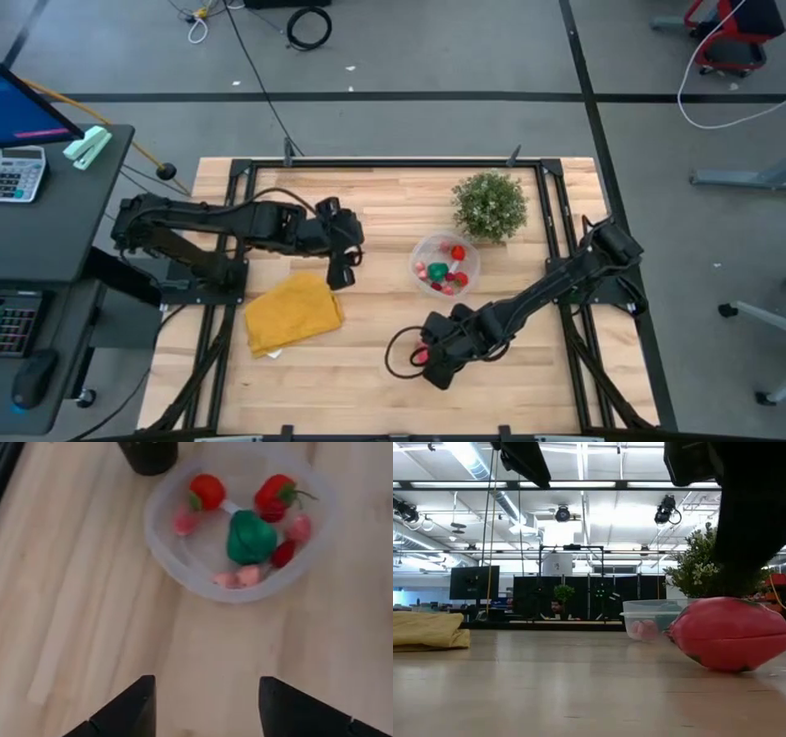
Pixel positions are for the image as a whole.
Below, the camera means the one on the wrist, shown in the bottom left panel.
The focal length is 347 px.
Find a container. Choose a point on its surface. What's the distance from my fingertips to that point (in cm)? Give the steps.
Where the fingertips would meet: pixel (208, 695), depth ≈ 11.0 cm
Container: pixel (201, 544), depth ≈ 38.9 cm
Forward = object depth - fingertip depth = 38.9 - 11.0 = 27.9 cm
Right of the fingertips ≈ 1.8 cm
Down from the fingertips ≈ -12.1 cm
Total distance = sqrt(forward^2 + right^2 + down^2) = sqrt(27.9^2 + 1.8^2 + (-12.1)^2) = 30.5 cm
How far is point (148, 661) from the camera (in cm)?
36.0
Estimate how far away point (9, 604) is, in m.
0.411
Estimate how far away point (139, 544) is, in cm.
40.6
